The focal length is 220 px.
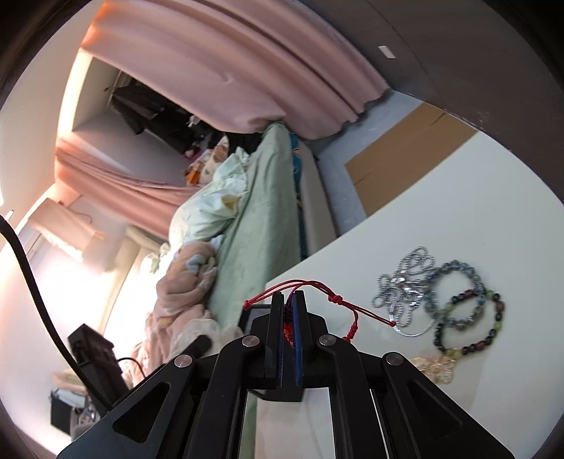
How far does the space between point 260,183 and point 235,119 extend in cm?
73.1

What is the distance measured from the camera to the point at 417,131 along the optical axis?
2.761ft

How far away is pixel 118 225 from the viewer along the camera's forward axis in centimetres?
203.3

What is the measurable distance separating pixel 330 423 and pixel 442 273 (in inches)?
7.51

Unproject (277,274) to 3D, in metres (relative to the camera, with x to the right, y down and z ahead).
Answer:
(-0.017, 0.068, 0.468)

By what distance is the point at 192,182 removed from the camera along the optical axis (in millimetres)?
1789

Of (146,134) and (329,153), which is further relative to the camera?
(146,134)

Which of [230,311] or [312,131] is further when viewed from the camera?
[312,131]

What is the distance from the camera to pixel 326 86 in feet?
3.705

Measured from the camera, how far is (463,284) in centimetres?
14.2

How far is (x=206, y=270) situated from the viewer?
638mm

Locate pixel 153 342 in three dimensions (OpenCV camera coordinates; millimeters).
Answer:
(-480, 365, 630)

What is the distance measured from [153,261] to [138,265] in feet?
0.911

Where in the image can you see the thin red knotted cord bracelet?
[338,300]

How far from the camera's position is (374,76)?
1054 mm

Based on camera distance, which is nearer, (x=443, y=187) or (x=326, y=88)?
(x=443, y=187)

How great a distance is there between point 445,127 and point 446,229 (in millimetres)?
925

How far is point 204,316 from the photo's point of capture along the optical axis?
18.95 inches

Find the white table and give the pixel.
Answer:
(494, 219)
